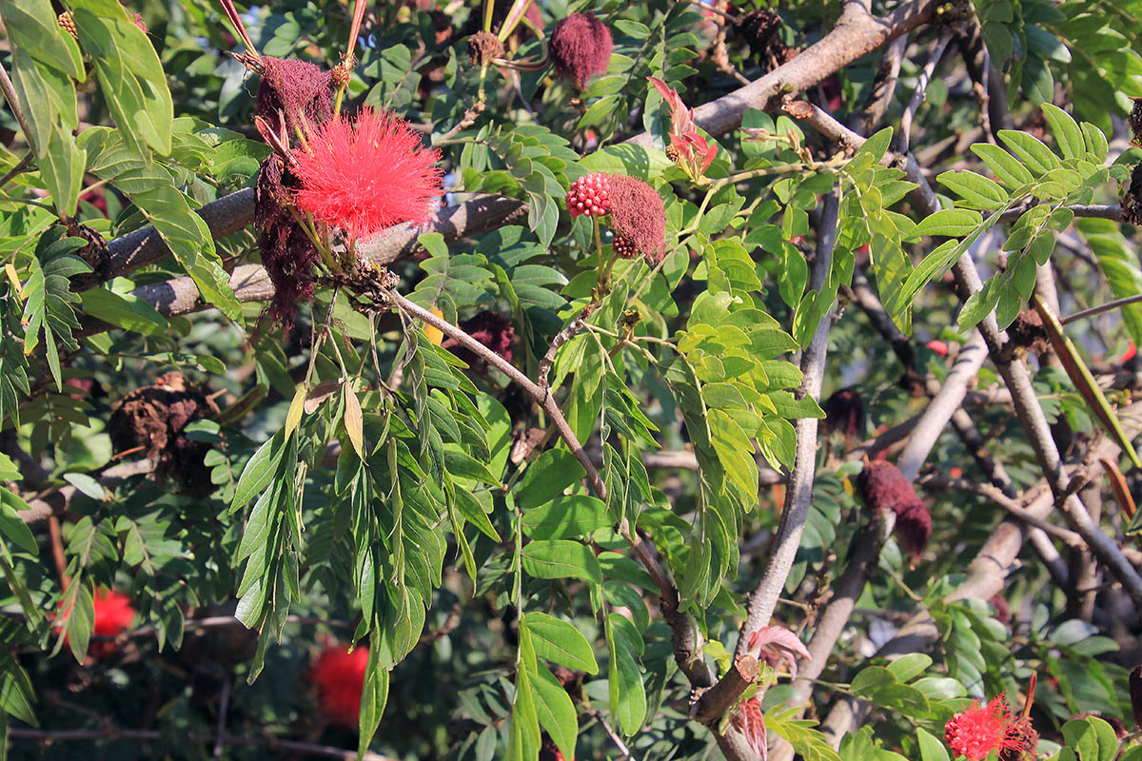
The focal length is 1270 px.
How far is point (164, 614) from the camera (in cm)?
70.9
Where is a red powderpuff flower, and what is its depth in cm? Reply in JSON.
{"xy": [366, 173], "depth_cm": 50.7}
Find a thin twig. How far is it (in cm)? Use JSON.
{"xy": [595, 481], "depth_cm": 57.9}
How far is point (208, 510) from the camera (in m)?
0.731
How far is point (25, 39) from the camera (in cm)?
41.7
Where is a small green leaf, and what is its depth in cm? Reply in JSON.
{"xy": [565, 517], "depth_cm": 60.5}
